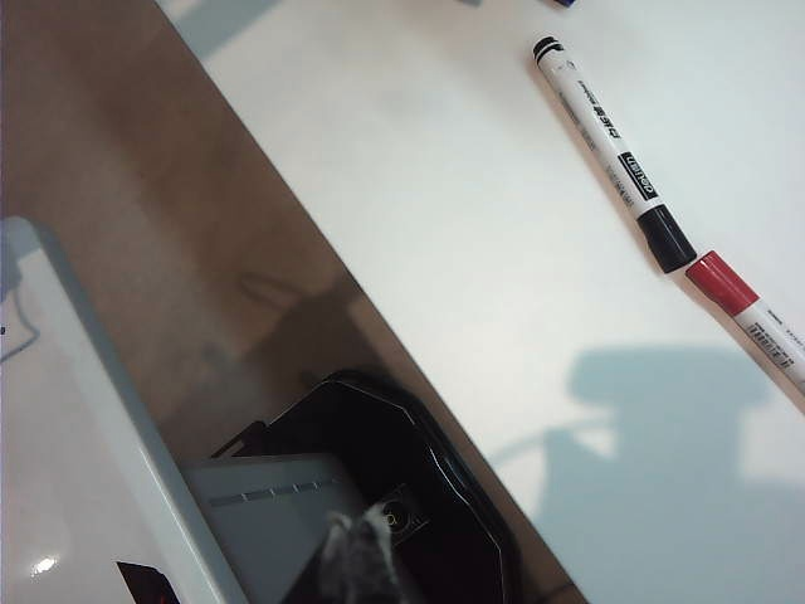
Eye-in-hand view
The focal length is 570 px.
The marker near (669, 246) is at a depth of 0.283 m.
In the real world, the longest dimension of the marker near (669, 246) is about 0.145 m.
